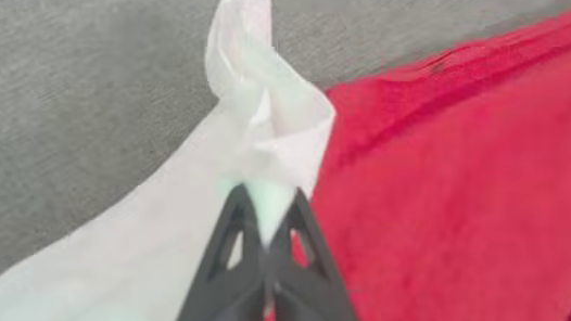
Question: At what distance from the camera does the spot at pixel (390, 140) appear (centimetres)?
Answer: The distance from the camera to the spot at pixel (390, 140) is 23.0 centimetres.

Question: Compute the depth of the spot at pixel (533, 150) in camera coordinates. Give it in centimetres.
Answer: Measured from the camera, the spot at pixel (533, 150) is 27.2 centimetres away.

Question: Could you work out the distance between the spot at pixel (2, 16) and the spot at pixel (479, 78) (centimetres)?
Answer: The spot at pixel (2, 16) and the spot at pixel (479, 78) sit about 21.7 centimetres from each other.

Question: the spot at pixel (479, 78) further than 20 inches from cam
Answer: no

